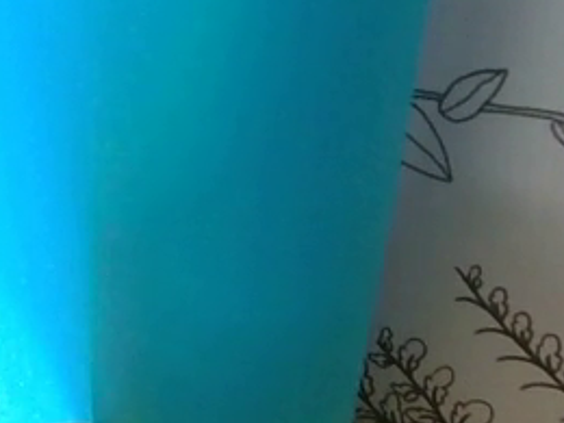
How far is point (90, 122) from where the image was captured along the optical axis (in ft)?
0.269

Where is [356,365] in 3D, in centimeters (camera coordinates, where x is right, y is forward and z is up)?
(0.7, 8.2, -1.4)

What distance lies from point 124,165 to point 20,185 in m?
0.022

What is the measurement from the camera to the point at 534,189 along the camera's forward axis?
0.073 meters

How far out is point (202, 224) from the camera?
2.80 inches

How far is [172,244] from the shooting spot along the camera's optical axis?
0.073 meters

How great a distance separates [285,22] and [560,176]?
2.6cm

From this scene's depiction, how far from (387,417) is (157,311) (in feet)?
0.091

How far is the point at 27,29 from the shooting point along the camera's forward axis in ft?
0.274

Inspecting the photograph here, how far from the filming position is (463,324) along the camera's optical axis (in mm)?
81

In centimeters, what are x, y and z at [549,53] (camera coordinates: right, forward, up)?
(2.1, 6.7, 1.2)

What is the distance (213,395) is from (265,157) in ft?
0.075

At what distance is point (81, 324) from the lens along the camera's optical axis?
9.6 centimetres

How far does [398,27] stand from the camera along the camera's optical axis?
67 mm

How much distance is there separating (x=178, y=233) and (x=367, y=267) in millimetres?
17

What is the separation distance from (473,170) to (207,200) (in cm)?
2.3

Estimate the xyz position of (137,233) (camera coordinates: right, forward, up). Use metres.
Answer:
(-0.013, 0.077, -0.002)

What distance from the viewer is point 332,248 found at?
0.236 ft
